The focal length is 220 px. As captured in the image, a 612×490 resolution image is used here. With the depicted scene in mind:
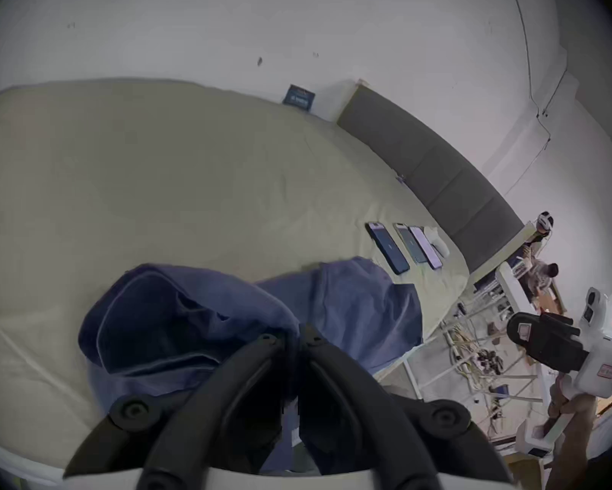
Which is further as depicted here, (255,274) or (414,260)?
(414,260)

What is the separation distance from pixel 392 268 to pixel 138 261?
47.1 cm

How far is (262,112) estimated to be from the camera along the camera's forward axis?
730 mm

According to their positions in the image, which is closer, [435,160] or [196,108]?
[196,108]

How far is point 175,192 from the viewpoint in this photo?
28.4 cm

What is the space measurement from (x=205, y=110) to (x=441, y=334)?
1.792m

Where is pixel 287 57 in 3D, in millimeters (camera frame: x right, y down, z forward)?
(-81, -951, 821)

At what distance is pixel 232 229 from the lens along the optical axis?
302 mm

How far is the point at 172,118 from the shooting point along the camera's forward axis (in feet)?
1.354

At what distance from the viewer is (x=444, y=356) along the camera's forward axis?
1.139 m

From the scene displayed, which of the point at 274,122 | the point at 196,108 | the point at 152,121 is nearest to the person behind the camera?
the point at 152,121

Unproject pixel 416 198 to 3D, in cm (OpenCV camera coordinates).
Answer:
(46.1, -18.7, 81.4)

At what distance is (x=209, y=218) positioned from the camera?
0.953 ft

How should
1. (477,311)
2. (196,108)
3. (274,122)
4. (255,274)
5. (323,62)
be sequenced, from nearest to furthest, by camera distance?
(255,274)
(196,108)
(274,122)
(323,62)
(477,311)

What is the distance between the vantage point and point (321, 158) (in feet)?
2.112

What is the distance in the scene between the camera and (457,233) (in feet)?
2.335

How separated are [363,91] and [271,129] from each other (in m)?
0.776

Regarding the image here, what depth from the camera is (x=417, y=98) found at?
1.332m

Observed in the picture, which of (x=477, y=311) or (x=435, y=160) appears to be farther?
(x=477, y=311)

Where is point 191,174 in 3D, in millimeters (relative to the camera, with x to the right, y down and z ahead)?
(-198, -121, 325)

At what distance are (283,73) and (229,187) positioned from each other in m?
0.958

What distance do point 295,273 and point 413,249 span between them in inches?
17.24

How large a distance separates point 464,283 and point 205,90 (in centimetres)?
124.3
